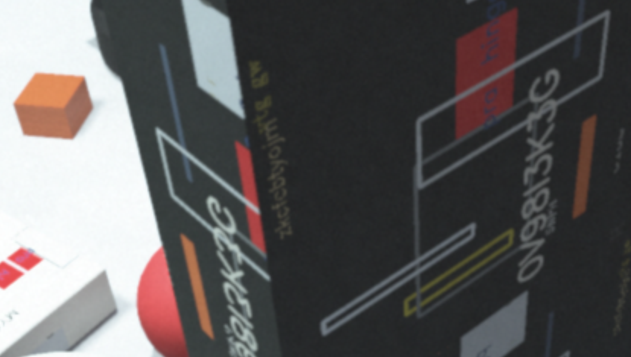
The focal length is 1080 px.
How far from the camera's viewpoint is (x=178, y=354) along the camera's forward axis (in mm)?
438

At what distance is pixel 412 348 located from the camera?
31.7cm

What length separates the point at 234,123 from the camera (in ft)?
0.765

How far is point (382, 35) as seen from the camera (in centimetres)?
24.3

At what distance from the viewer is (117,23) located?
0.260 m

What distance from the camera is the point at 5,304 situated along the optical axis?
46.9 cm

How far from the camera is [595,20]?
29.5cm

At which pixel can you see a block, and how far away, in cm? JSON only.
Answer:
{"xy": [53, 105], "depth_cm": 58.9}
